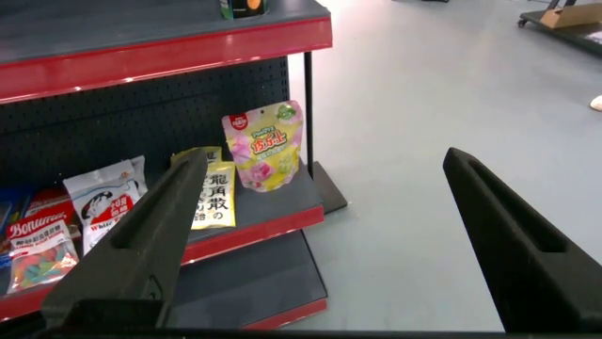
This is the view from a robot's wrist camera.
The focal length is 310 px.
What's the camera's distance to the spot at pixel [515, 17]? Give it in meters. Number only.

2.7

closer one? the spot at pixel [129, 136] / the spot at pixel [468, 20]

spot at pixel [129, 136]

Say whether the spot at pixel [367, 75] sits closer to the lens than the spot at pixel [533, 278] does. Return a boolean.

false

What's the depth of the spot at pixel [239, 311] in this frame? Give it in meters. Number only.

1.0

How far is the spot at pixel [373, 185] from me, looking through this camera? Give it in meters. Number only.

1.4

What is the direct line distance between the spot at pixel [515, 17] and the spot at pixel [373, 185]? Give it in meters. Number only.

2.4

